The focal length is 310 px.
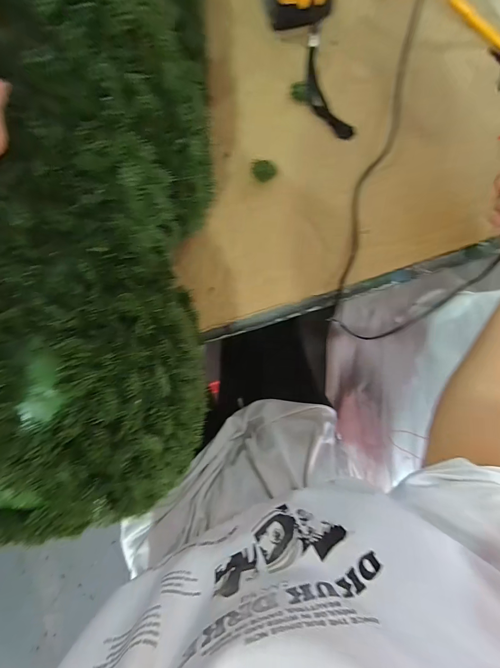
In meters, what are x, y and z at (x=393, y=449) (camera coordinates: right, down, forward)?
(0.276, 0.222, 0.593)

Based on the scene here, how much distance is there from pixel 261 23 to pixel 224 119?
12.8 centimetres

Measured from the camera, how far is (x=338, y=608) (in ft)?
0.751

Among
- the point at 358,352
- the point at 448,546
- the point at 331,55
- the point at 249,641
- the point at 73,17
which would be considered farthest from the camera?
the point at 358,352

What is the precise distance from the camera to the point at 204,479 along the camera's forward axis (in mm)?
442

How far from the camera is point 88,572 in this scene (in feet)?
3.570

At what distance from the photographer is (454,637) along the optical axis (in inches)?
7.46

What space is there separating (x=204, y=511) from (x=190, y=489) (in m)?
0.034

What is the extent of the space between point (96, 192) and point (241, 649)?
31.7 centimetres

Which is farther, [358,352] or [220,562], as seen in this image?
[358,352]

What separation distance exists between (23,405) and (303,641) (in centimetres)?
23.5

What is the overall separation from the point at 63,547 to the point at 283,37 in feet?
4.922

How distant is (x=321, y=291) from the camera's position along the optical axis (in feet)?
1.155

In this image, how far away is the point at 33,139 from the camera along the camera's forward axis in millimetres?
165

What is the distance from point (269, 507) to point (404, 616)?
176 mm

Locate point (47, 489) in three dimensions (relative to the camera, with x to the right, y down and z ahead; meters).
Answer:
(-0.121, 0.093, 0.185)

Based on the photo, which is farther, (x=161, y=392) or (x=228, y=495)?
(x=228, y=495)

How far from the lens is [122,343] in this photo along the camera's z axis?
0.200 m

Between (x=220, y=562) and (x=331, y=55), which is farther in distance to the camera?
(x=331, y=55)

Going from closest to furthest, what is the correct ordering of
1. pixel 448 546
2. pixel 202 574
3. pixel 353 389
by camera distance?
1. pixel 448 546
2. pixel 202 574
3. pixel 353 389

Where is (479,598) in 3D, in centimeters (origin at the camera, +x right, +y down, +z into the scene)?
(15.3, 17.7, 20.7)

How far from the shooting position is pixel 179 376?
0.745 ft

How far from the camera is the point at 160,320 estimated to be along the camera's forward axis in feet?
0.716
